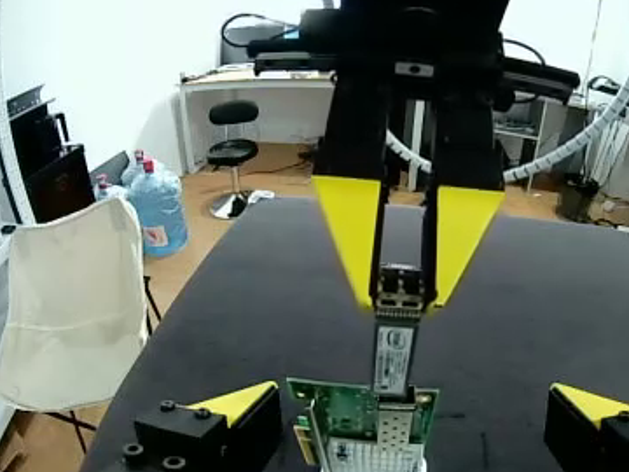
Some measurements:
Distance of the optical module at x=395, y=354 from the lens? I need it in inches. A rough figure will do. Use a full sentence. The optical module at x=395, y=354 appears at a camera distance of 5 inches.
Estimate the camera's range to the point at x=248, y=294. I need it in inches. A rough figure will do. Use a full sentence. From the viewpoint of this photo, the point at x=248, y=294 is 17 inches away.
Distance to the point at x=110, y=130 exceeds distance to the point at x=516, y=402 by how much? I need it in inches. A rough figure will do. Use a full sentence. The point at x=110, y=130 is farther from the camera than the point at x=516, y=402 by 70 inches.
